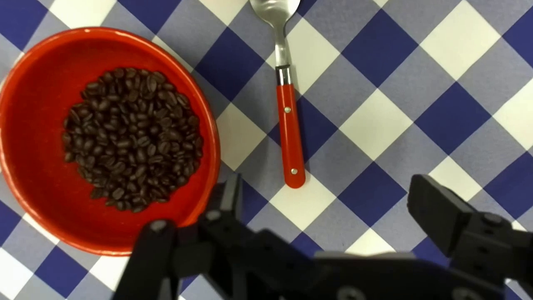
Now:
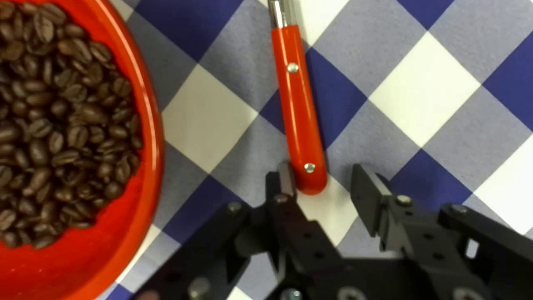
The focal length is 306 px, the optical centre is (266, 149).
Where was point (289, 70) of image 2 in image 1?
[285, 111]
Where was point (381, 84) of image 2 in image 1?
[347, 120]
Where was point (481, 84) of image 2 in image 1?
[413, 122]
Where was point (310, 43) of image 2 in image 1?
[301, 93]
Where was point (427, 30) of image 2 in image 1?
[377, 87]
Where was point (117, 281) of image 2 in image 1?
hidden
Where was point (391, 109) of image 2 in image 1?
[353, 136]
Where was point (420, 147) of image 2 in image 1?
[373, 160]
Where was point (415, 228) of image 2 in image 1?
on the gripper
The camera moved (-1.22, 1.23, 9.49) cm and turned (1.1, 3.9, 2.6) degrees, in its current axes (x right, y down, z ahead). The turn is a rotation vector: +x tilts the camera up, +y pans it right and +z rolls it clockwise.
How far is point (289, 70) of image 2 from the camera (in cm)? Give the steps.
Match in image 1: (285, 111)
Lens distortion: small
Corrected for the turn = (285, 111) rotated by (-1.1, -3.9, -2.6) degrees = (263, 117)
Disparity in y = 117 - 70 = 47 px
Pixels from centre = 117 - 149 = -32 px
Depth = (focal length · move down - pixels from centre · move ahead) / disparity = (306 · 1.23 - (-32) · 9.49) / 47 = (376.38 - (-303.68)) / 47 = 680.06 / 47 = 14.5 cm
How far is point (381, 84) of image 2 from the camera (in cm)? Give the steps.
Match in image 1: (347, 120)
Lens distortion: small
Corrected for the turn = (347, 120) rotated by (-1.1, -3.9, -2.6) degrees = (324, 123)
Disparity in x = 324 - 381 = -57 px
Pixels from centre = 324 - 266 = 58 px
Depth = (focal length · move right - pixels from centre · move ahead) / disparity = (306 · (-1.22) - 58 · 9.49) / (-57) = (-373.32 - 550.42) / (-57) = -923.74 / (-57) = 16.2 cm
